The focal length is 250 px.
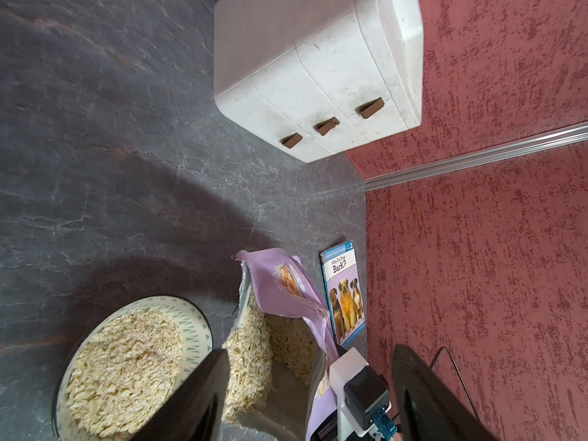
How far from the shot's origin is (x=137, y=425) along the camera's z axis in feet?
0.713

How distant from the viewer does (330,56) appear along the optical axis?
0.945ft

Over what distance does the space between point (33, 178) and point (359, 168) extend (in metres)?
0.838

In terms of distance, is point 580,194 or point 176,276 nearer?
point 176,276

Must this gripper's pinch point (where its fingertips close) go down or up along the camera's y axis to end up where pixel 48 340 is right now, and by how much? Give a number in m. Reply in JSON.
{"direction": "down", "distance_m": 0.040}

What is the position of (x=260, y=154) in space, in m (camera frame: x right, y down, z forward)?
(-0.060, -0.112, 0.454)

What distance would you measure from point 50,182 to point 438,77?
696 mm

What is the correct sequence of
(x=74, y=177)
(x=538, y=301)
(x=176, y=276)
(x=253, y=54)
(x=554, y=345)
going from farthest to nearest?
1. (x=538, y=301)
2. (x=554, y=345)
3. (x=253, y=54)
4. (x=176, y=276)
5. (x=74, y=177)

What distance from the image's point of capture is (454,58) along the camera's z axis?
509 millimetres

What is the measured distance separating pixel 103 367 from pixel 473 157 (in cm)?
96.3

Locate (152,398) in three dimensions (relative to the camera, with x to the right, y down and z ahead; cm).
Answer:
(-11.9, 14.1, 22.0)

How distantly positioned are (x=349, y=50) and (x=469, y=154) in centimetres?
70.2

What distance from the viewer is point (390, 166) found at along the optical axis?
87.8 cm

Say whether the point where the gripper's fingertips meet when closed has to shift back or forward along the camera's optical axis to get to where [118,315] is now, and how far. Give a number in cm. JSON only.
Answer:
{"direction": "forward", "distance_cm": 12.0}

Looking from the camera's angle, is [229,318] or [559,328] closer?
[229,318]

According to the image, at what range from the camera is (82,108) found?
0.252m

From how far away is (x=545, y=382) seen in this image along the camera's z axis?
1.732 feet

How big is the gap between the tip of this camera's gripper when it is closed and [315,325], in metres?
0.078

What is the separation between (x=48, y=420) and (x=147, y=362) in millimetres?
77

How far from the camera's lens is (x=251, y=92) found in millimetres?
351

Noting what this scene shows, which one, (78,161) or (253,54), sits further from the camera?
(253,54)

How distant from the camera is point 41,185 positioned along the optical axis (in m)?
0.222

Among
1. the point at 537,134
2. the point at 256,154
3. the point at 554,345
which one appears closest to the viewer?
the point at 256,154

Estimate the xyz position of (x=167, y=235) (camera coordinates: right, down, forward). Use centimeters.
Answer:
(-14.6, 1.6, 30.1)

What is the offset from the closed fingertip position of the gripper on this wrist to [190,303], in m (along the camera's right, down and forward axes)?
(-0.105, 0.024, 0.151)

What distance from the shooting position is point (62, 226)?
0.752 ft

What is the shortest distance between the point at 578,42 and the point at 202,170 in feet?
2.440
